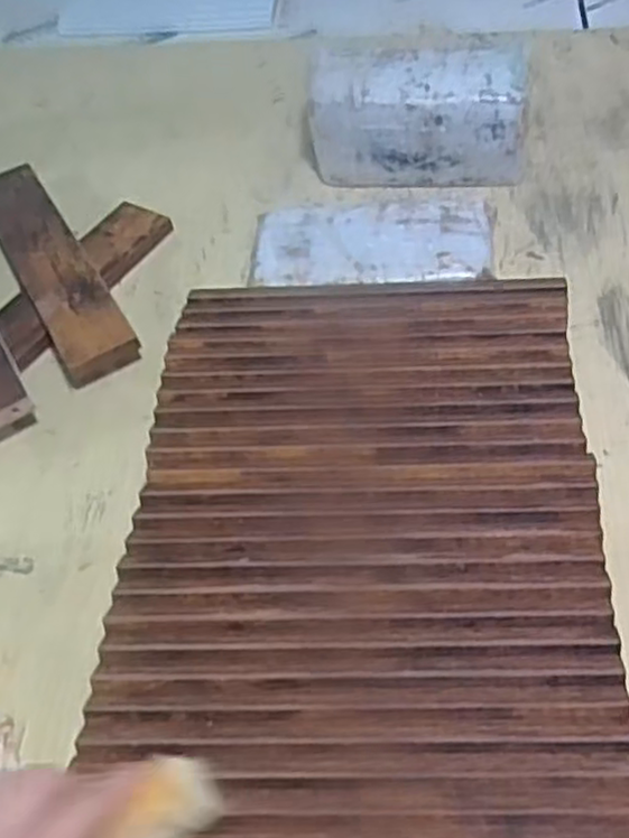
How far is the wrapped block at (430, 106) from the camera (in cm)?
78.7
